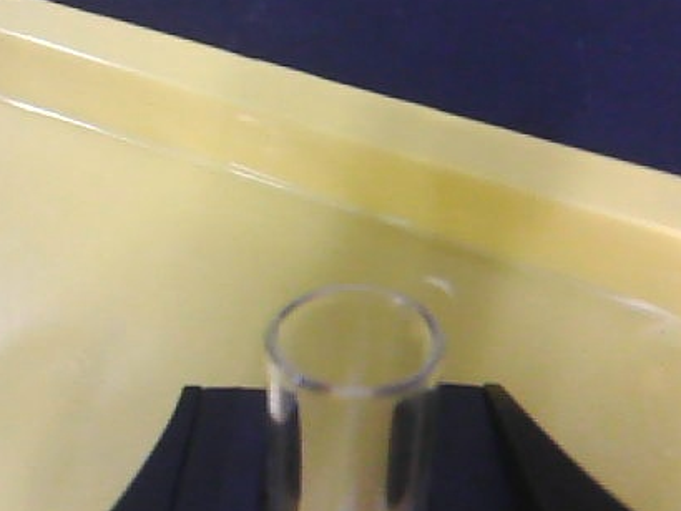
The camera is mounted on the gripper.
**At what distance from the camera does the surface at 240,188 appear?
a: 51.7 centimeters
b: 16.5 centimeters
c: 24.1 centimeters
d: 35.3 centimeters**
c

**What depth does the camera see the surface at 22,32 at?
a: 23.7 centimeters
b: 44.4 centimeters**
a

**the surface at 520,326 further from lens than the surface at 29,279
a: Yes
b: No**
b

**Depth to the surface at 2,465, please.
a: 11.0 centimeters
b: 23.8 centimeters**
b

